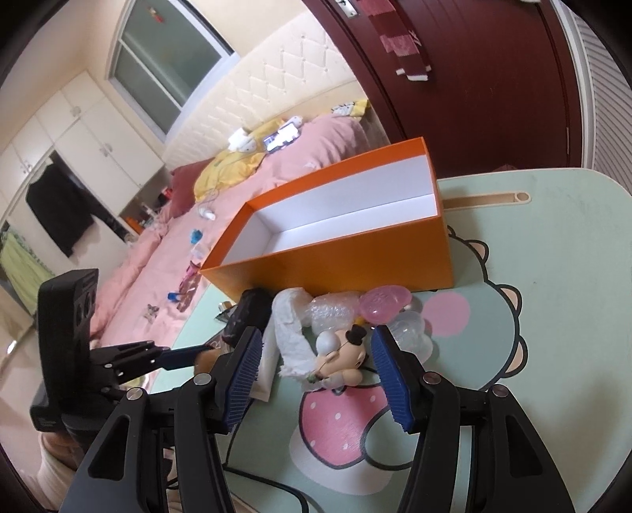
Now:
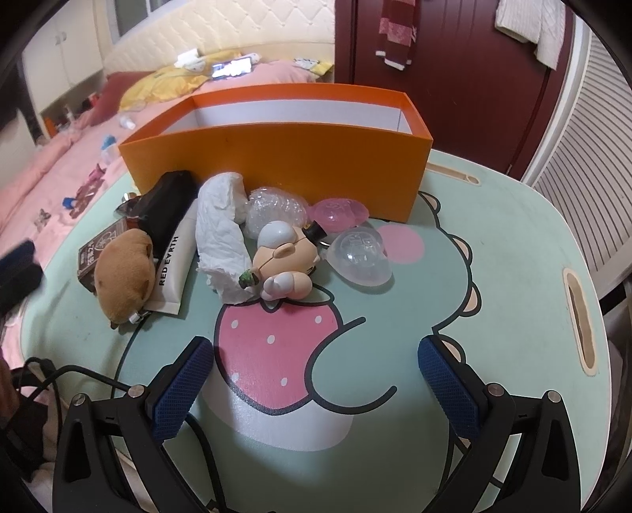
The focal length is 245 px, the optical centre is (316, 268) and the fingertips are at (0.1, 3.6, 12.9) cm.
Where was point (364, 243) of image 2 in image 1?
[403, 332]
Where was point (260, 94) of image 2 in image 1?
[305, 186]
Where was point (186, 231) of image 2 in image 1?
[270, 338]
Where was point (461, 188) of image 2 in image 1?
[509, 215]
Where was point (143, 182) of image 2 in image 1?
[231, 293]
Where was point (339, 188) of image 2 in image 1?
[382, 277]
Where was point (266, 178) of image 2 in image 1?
[322, 282]
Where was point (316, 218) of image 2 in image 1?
[363, 314]
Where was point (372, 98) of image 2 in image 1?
[397, 154]
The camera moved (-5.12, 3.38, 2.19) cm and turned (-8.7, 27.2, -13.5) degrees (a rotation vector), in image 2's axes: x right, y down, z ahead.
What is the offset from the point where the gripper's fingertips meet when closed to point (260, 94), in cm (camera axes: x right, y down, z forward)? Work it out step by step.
Match in image 1: (305, 186)
Lens distortion: too large to triangulate
Depth ≈ 21.1 cm
Right of the camera ≈ -6.0 cm
Down from the camera ≈ -18.9 cm
Offset = (right, down, depth) - fingertips = (-6.0, -18.9, 21.1) - (0.1, 3.6, 12.9) = (-6.1, -22.5, 8.2) cm
Would closing now pinch that exact spot? no
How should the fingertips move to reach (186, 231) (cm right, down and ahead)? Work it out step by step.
Match in image 1: (270, 338)
Lens distortion: too large to triangulate
Depth ≈ 14.1 cm
Right of the camera ≈ -8.4 cm
Down from the camera ≈ -2.4 cm
Offset = (right, down, depth) - fingertips = (-8.4, -2.4, 14.1) - (0.1, 3.6, 12.9) = (-8.5, -6.0, 1.2) cm
Would closing now pinch that exact spot? no
